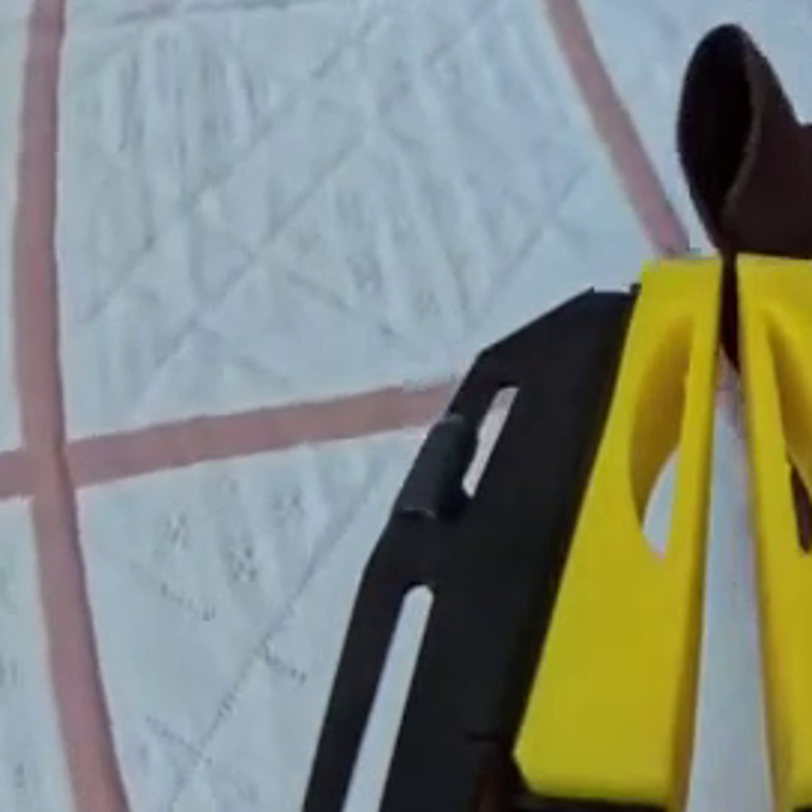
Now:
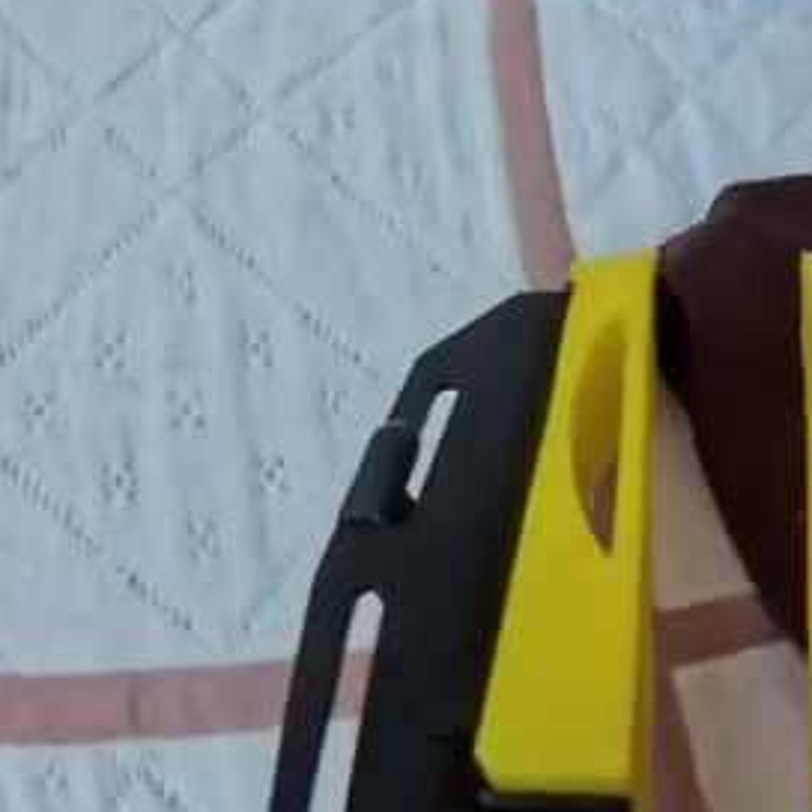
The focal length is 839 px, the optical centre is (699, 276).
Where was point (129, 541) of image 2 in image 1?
[381, 308]
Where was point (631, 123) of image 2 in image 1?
[656, 52]
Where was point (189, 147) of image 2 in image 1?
[377, 100]
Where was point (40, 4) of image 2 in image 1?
[258, 39]
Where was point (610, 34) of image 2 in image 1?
[626, 1]
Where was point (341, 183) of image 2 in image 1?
[476, 105]
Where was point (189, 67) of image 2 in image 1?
[365, 58]
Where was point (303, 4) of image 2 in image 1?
[426, 15]
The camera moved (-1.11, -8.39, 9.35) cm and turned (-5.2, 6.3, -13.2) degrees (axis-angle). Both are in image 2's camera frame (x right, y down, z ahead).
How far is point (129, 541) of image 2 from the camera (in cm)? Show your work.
Same point in image 1: (381, 308)
Lens distortion: too large to triangulate
Estimated depth ≈ 12.8 cm
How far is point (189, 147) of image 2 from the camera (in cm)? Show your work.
Same point in image 1: (377, 100)
Lens distortion: too large to triangulate
Estimated depth ≈ 15.8 cm
